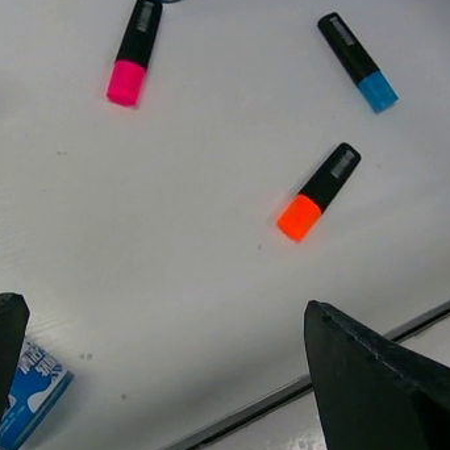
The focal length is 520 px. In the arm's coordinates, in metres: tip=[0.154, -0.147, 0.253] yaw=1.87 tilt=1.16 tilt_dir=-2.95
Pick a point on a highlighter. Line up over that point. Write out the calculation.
Highlighter: pixel (137, 42)
Going straight down, the gripper lands at: (95, 357)
Offset right in the image ~ 0.020 m
Offset up in the image ~ 0.257 m
Image right, in the arm's axes = (cos(yaw), sin(yaw)) = (cos(1.87), sin(1.87)) = (-0.295, 0.956)
Image up, in the arm's axes = (-sin(yaw), cos(yaw)) = (-0.956, -0.295)
Move = offset right * image right + offset up * image up = 0.020 * (-0.295, 0.956) + 0.257 * (-0.956, -0.295) = (-0.252, -0.057) m
Goal = tip + move = (0.154, -0.147) + (-0.252, -0.057) = (-0.098, -0.204) m
Distance to move = sqrt((-0.252)**2 + (-0.057)**2) = 0.258 m
Lined up before the move (within 0.02 m)? 0.258 >= 0.02, so no
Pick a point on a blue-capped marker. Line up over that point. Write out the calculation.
Blue-capped marker: pixel (357, 61)
Going straight down, the gripper lands at: (95, 357)
Offset right in the image ~ 0.224 m
Offset up in the image ~ 0.273 m
Image right, in the arm's axes = (cos(yaw), sin(yaw)) = (cos(1.87), sin(1.87)) = (-0.295, 0.956)
Image up, in the arm's axes = (-sin(yaw), cos(yaw)) = (-0.956, -0.295)
Move = offset right * image right + offset up * image up = 0.224 * (-0.295, 0.956) + 0.273 * (-0.956, -0.295) = (-0.327, 0.134) m
Goal = tip + move = (0.154, -0.147) + (-0.327, 0.134) = (-0.173, -0.013) m
Distance to move = sqrt((-0.327)**2 + 0.134**2) = 0.353 m
Lined up before the move (within 0.02 m)? 0.353 >= 0.02, so no
